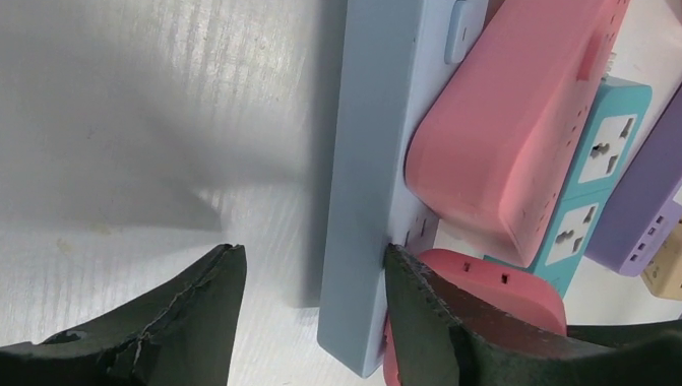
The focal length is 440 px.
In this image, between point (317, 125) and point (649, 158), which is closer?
point (317, 125)

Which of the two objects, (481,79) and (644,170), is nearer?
(481,79)

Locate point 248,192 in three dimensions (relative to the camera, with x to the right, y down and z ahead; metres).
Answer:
(-0.032, -0.001, 0.157)

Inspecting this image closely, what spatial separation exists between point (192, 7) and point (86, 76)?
0.033 m

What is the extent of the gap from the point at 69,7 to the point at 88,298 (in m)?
0.088

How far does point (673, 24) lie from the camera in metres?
0.282

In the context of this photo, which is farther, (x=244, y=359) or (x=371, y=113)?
(x=244, y=359)

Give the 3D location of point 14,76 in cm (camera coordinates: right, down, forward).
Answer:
(-8.0, -2.9, 10.8)

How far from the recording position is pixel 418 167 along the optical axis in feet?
0.475

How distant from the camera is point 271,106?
0.146 meters

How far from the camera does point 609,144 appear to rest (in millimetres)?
231

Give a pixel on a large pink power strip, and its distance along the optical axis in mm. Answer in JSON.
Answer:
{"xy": [531, 105], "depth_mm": 136}

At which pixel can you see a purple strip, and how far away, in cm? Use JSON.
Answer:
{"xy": [673, 176], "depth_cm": 32.1}

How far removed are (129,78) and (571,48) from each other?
128 mm

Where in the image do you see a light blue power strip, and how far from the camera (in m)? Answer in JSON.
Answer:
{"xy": [388, 155], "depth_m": 0.145}

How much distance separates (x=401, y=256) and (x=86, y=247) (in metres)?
0.095

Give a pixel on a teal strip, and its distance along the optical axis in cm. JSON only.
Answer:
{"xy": [602, 186], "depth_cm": 24.7}

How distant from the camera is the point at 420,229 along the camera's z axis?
173 millimetres

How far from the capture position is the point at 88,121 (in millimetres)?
120

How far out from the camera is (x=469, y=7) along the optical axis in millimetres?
138

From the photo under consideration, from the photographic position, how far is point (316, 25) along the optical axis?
14.3 cm
